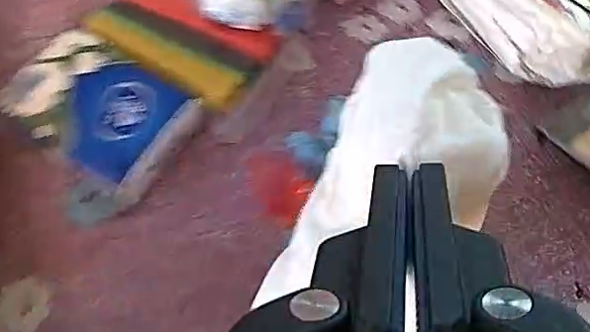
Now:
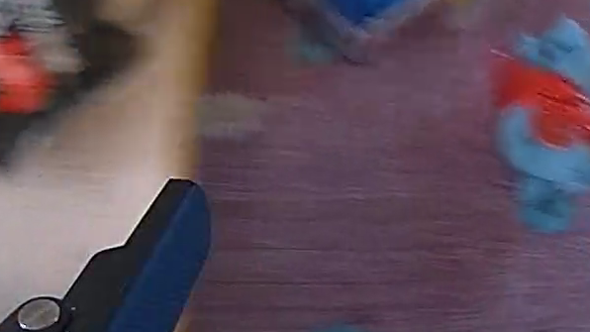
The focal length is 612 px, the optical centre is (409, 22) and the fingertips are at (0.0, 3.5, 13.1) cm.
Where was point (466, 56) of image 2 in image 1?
[245, 167]
